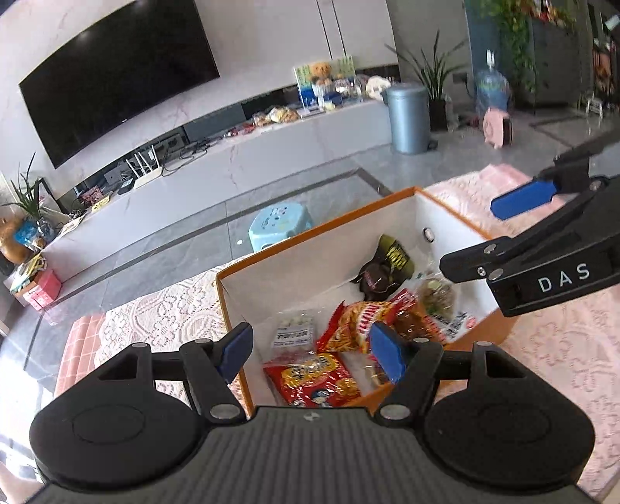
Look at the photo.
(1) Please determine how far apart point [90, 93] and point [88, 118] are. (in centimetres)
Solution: Roughly 15 centimetres in a straight line.
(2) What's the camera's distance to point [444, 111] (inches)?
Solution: Looks like 65 inches.
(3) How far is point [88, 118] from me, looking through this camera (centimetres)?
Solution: Close to 112 centimetres.
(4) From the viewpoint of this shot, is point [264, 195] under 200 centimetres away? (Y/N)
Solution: Y
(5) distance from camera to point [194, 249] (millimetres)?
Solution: I'd estimate 1329 millimetres.
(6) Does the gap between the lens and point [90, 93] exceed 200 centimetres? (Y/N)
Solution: N
